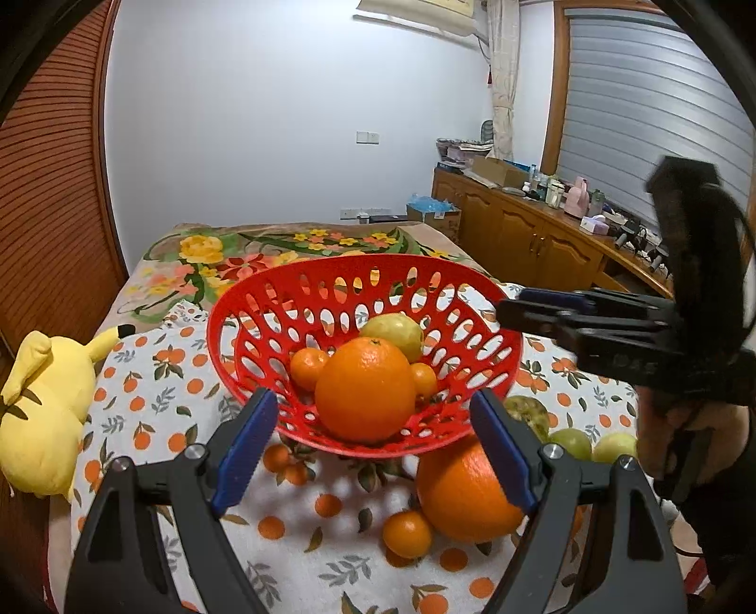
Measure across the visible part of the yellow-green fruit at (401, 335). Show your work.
True size ≈ 5.7 cm
Opposite edges: (369, 319), (422, 346)
Apparent size = sqrt((422 - 369)^2 + (346 - 319)^2) = 59 px
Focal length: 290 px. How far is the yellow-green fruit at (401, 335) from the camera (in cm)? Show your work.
Depth = focal length * true size / apparent size = 290 * 5.7 / 59 = 28.0 cm
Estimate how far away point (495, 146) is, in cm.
175.9
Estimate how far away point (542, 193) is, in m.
1.533
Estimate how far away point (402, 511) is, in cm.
18.4
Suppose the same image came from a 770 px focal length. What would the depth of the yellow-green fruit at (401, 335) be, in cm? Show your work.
Depth = focal length * true size / apparent size = 770 * 5.7 / 59 = 74.4 cm
